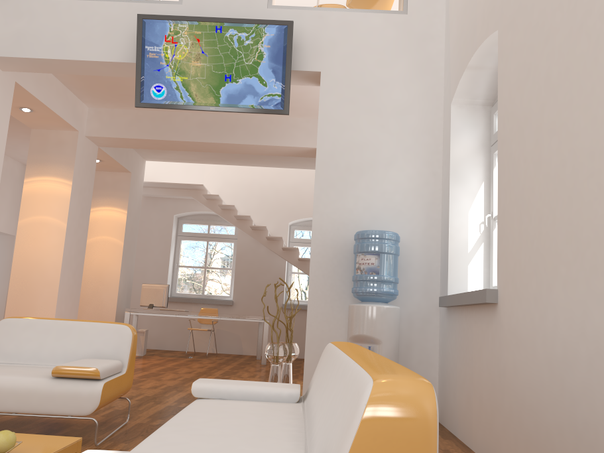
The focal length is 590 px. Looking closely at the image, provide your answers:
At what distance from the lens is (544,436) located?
263cm

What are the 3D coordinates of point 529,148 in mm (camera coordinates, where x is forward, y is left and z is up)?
(2998, -1163, 397)

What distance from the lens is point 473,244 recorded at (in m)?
4.77

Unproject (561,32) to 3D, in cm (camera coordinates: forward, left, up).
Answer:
(266, -118, 88)

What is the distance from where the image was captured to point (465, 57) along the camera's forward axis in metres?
4.51

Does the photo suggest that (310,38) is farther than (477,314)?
Yes

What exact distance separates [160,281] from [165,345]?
1.24m

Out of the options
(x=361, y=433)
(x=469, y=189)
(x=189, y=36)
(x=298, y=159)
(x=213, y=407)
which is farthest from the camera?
(x=298, y=159)

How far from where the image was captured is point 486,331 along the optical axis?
11.8 feet

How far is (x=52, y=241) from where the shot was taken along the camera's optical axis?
7.46m

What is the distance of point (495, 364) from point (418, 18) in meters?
3.38

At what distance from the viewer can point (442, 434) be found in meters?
4.28

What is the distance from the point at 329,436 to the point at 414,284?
3653 mm

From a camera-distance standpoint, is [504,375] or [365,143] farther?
[365,143]

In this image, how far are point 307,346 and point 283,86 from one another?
228cm

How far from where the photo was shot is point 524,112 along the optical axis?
3096 millimetres

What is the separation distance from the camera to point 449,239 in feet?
15.7

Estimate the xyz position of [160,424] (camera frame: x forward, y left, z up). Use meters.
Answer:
(4.02, 0.96, -1.34)

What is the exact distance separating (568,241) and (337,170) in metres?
2.90

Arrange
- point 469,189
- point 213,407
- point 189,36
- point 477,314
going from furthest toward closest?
1. point 189,36
2. point 469,189
3. point 477,314
4. point 213,407

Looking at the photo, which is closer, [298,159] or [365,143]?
[365,143]

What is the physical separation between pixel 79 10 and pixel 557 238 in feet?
15.8

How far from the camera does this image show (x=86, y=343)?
3.89 m
